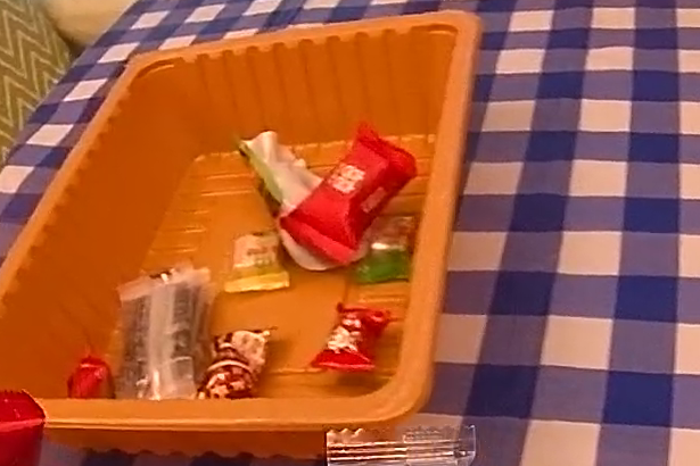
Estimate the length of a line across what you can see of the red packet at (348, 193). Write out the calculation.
Real span ~ 6.5 cm
Opposite edges: (311, 248), (386, 140)
Span in the image = sqrt((386 - 311)**2 + (248 - 140)**2) = 131 px
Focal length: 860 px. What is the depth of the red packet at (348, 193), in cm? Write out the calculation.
Distance from the camera = focal length * real span / span in the image = 860 * 6.5 / 131 = 42.7 cm
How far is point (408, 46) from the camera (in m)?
0.454
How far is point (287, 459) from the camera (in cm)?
34.7
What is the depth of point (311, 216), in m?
0.410
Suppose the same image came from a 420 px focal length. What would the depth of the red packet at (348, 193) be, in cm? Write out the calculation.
Distance from the camera = focal length * real span / span in the image = 420 * 6.5 / 131 = 20.8 cm
